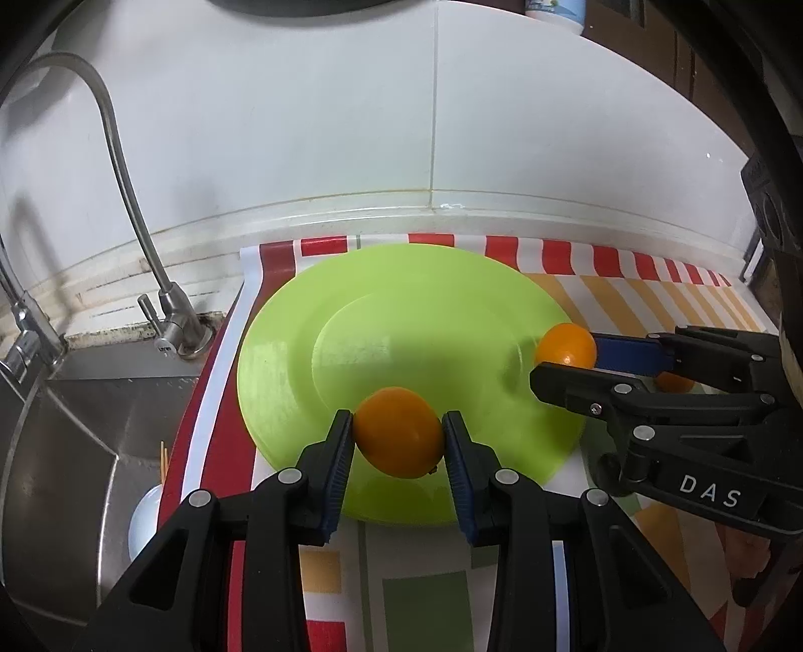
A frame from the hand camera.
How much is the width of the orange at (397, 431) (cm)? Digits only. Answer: 3.0
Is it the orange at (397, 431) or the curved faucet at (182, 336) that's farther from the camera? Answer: curved faucet
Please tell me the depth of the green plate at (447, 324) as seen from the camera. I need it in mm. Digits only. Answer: 213
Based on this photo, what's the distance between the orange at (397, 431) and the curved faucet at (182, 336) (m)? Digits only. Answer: 0.194
